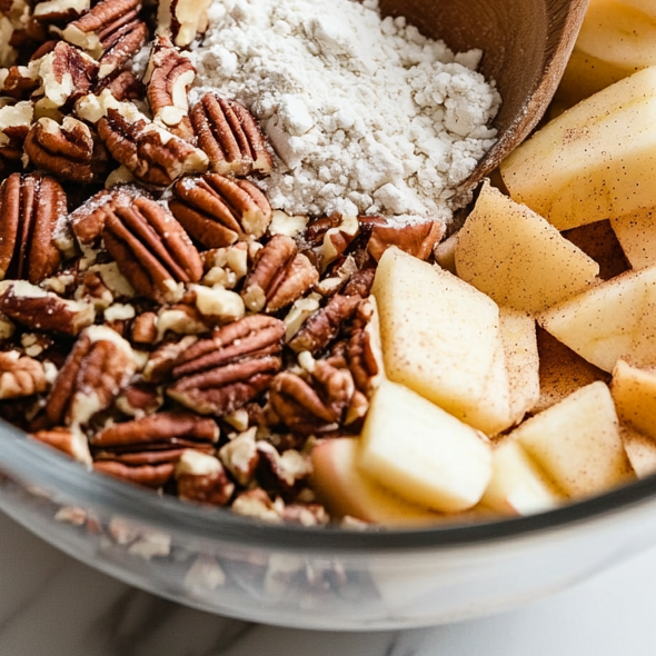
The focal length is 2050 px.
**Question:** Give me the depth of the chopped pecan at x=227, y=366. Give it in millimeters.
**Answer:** 420 mm

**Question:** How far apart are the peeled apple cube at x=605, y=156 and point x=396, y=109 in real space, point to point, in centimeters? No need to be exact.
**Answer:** 5 cm

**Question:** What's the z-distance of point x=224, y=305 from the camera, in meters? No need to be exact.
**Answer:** 0.43 m

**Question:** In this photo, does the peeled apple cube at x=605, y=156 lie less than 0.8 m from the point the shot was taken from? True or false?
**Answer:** True

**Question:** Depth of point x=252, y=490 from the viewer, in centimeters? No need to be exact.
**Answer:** 41 cm

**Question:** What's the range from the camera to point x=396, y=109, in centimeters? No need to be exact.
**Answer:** 47 cm

